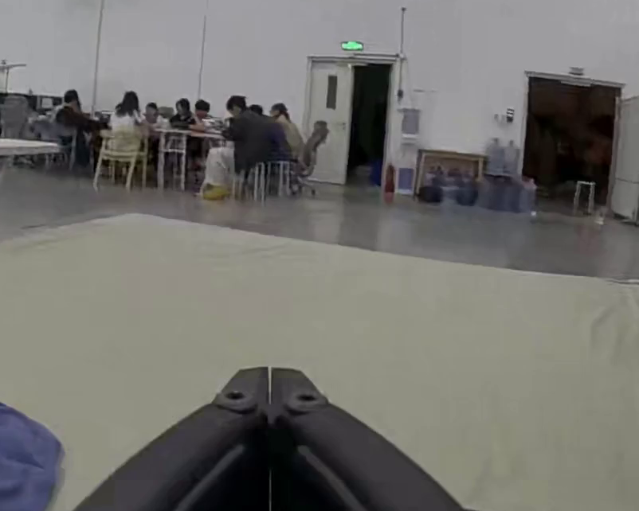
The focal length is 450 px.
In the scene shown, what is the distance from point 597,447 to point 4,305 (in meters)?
0.954

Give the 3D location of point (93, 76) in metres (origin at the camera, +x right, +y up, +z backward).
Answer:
(-4.501, 3.490, -7.737)

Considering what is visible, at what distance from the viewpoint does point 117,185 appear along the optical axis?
5.361 meters

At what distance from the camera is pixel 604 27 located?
5.706m

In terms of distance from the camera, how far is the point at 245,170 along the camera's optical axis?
4.930 metres

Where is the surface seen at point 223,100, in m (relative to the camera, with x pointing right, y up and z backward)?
(-1.642, 2.652, -7.336)

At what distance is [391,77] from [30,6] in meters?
8.222

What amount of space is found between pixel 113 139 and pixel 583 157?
718.8 centimetres

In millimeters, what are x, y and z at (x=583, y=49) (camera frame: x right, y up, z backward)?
(4279, 3005, -5892)

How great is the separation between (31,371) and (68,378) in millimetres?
59

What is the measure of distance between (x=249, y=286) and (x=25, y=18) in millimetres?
10772

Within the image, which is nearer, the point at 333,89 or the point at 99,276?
the point at 99,276

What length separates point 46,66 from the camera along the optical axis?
791.4 centimetres

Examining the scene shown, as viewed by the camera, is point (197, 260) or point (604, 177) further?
point (604, 177)

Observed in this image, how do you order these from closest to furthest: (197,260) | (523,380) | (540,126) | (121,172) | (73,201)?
(523,380) → (197,260) → (73,201) → (121,172) → (540,126)

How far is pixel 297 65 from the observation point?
22.740 feet

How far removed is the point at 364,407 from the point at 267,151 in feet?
15.164

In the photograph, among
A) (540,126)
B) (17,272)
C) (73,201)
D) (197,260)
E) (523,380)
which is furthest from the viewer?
(540,126)

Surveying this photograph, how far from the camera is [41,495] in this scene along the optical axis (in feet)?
1.076

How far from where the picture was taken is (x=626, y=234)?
5034 mm

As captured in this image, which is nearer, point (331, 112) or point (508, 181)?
point (508, 181)

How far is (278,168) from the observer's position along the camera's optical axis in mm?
5522

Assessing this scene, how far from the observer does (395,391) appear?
629 mm
